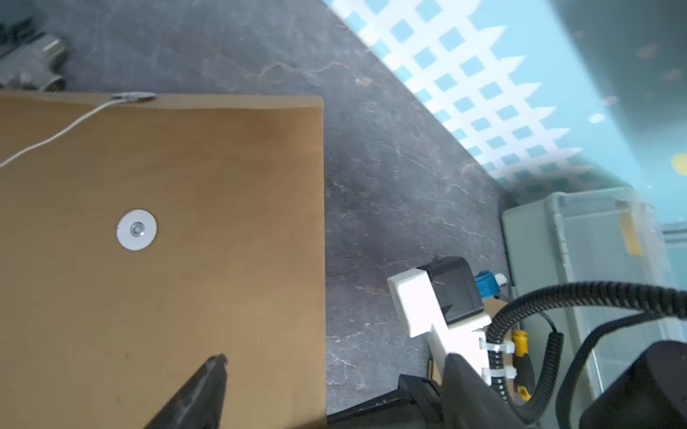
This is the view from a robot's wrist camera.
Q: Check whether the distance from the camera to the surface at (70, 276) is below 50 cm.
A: yep
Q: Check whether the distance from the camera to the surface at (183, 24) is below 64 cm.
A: yep
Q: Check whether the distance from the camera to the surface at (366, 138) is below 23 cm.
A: nope
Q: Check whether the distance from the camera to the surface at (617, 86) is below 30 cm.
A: nope
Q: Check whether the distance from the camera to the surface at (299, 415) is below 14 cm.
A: nope
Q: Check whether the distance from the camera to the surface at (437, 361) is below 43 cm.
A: yep
